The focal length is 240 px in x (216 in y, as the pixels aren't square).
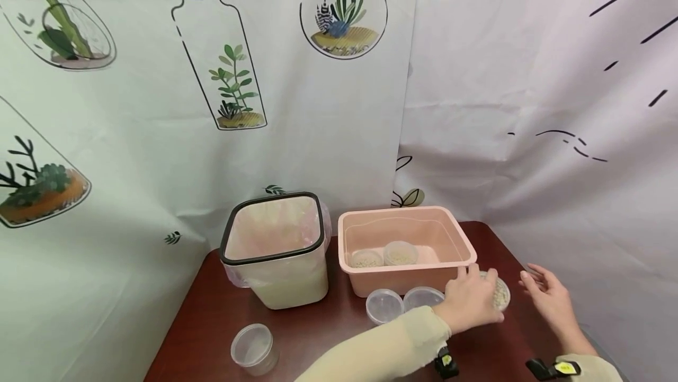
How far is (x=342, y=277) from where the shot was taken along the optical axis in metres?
0.725

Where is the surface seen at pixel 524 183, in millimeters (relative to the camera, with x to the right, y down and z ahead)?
(475, -24, 642)

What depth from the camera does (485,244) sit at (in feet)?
2.665

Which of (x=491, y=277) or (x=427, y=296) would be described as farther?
(x=427, y=296)

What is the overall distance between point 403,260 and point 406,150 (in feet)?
1.105

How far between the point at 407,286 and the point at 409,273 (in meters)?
0.050

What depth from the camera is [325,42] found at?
0.487 m

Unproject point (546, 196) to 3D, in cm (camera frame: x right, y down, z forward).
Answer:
(49.8, 1.3, 60.0)

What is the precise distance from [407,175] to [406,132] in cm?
16.9

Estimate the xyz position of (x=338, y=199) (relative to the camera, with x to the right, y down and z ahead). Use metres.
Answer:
(-0.016, 0.027, 0.764)

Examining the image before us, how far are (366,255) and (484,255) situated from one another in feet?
1.292

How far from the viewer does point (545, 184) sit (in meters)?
0.594

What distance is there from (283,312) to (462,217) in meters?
0.671

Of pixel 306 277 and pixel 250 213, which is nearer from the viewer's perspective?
pixel 306 277

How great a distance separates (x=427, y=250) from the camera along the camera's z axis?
76.7cm

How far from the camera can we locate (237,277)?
0.505m

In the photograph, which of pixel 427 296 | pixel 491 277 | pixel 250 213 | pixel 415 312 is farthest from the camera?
pixel 250 213

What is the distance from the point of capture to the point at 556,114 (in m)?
0.511

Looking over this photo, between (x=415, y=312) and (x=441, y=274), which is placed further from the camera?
(x=441, y=274)

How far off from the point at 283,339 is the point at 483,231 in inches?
28.41

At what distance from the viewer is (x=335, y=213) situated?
2.618ft

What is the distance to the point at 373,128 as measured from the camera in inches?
24.66

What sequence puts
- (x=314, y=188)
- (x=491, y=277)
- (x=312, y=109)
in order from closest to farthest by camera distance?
(x=491, y=277), (x=312, y=109), (x=314, y=188)
